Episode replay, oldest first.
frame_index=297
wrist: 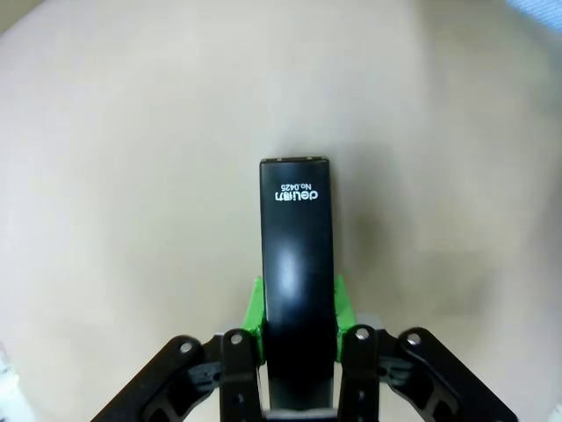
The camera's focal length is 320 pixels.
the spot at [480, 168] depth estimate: 148 mm
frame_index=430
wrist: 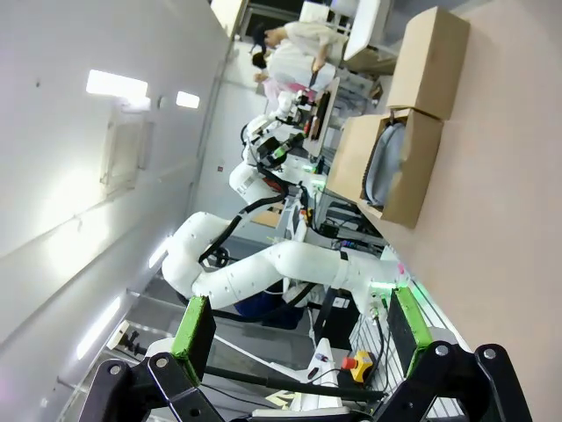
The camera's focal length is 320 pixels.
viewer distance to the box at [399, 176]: 632 mm
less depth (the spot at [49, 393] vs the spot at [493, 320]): the spot at [493, 320]
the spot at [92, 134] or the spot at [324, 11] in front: the spot at [92, 134]
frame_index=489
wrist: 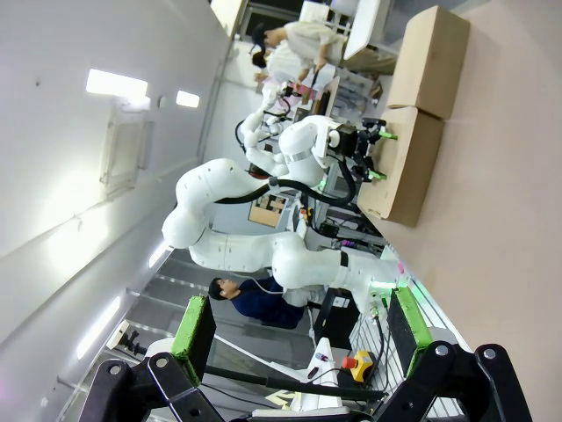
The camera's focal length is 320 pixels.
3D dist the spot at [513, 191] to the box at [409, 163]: 267 mm
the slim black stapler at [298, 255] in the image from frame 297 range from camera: 120 mm
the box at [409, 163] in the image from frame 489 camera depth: 622 mm
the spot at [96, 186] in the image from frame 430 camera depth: 2433 mm
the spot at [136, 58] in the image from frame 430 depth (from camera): 2478 mm
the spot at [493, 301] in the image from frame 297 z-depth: 160 mm
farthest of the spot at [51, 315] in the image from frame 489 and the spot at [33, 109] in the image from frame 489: the spot at [51, 315] in the image from frame 489
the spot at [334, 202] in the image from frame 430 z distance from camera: 2462 mm
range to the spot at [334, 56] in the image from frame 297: 150 mm
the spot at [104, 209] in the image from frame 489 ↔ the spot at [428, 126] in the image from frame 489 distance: 2810 mm
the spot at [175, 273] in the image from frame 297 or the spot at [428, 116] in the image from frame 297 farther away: the spot at [175, 273] in the image from frame 297
